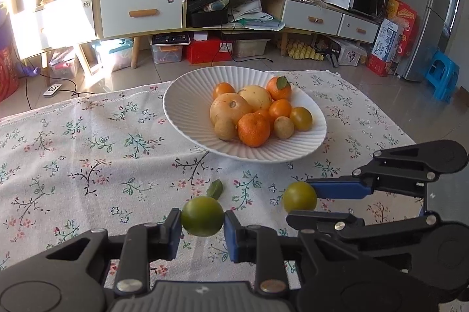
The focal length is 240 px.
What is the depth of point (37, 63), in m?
0.90
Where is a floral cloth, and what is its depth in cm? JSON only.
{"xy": [46, 164], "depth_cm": 25.4}
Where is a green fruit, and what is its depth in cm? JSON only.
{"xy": [202, 215], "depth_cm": 14.7}
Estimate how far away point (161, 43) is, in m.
1.02
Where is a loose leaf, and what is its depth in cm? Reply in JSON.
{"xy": [214, 190], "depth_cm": 25.4}
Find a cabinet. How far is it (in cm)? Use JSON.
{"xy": [142, 12], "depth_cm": 87.5}
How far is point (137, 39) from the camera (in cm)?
100.2
